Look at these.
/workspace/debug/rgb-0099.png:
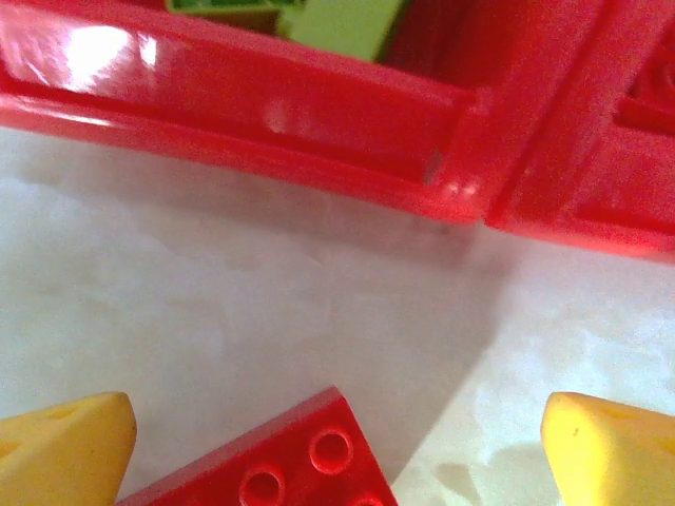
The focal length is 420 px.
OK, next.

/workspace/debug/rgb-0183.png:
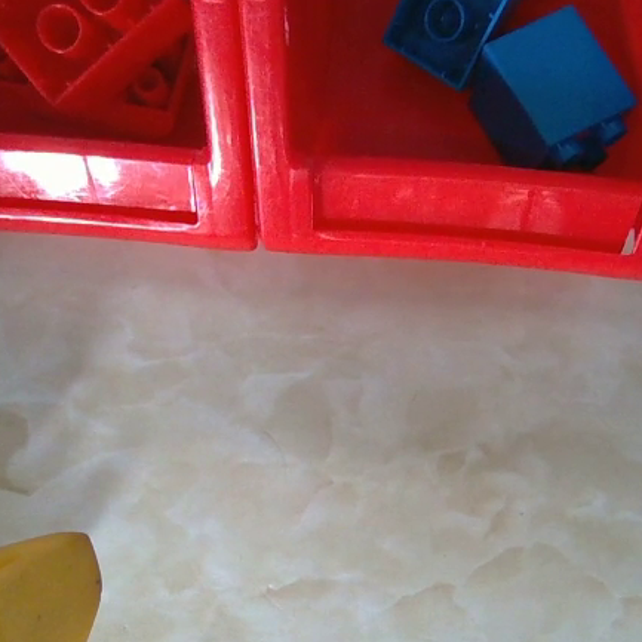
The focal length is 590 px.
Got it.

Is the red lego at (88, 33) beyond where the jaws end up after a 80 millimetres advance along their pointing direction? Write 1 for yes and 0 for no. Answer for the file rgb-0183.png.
1

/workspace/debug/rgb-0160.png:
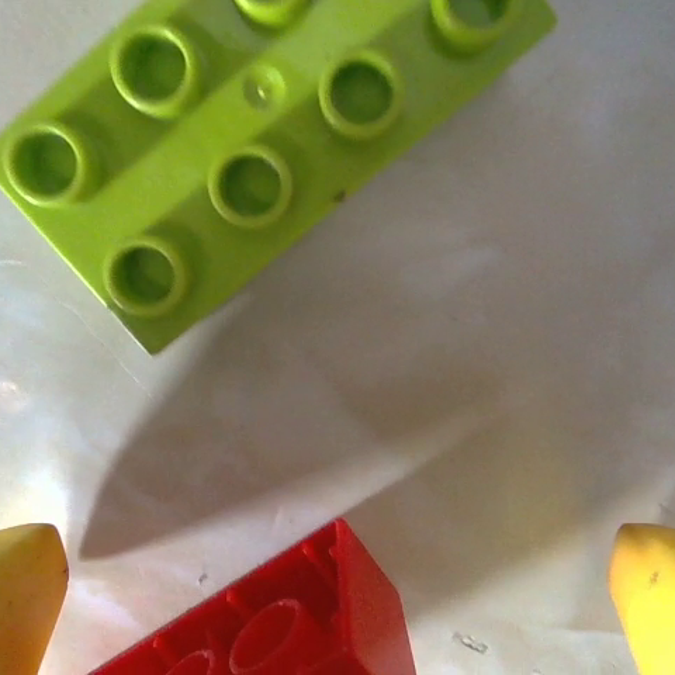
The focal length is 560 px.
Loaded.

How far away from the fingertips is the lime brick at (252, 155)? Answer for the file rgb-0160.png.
~65 millimetres

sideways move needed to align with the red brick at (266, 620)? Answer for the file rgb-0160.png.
left: 10 millimetres

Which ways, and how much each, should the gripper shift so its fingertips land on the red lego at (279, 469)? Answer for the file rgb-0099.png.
left: 13 millimetres, then down: 7 millimetres, then back: 9 millimetres

